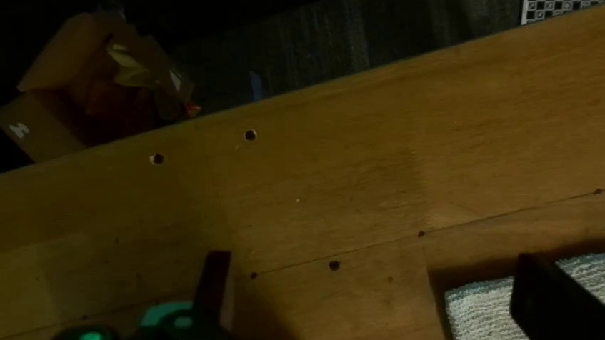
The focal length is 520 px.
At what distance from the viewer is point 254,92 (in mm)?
1251

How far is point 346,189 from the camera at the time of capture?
43.6 centimetres

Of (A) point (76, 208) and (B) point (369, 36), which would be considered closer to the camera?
(A) point (76, 208)

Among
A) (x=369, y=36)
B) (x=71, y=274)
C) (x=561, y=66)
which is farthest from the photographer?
(x=369, y=36)

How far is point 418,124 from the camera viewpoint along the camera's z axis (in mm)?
428

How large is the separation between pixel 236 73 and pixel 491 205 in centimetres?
91.7

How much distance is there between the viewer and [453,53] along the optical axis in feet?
1.376

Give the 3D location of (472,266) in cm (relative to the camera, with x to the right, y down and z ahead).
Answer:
(14.3, 8.1, 44.5)

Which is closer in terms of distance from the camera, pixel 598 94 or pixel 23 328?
pixel 598 94

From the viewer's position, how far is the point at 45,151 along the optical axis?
3.338 feet

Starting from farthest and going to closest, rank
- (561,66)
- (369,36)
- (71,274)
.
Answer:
(369,36) > (71,274) > (561,66)

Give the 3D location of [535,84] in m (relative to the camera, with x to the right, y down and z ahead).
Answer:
(0.181, -0.066, 0.423)

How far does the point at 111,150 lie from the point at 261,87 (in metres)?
0.848

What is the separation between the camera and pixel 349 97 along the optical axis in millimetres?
425

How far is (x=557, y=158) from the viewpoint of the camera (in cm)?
43.1

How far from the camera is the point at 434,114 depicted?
42.7 centimetres

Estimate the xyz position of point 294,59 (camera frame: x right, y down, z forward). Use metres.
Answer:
(-0.020, -0.260, 1.253)

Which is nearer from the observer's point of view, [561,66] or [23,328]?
[561,66]

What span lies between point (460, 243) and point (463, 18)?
926mm

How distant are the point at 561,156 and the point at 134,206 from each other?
1.154ft

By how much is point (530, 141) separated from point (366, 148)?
0.129 m

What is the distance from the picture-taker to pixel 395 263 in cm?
44.5

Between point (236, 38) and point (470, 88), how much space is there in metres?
0.904
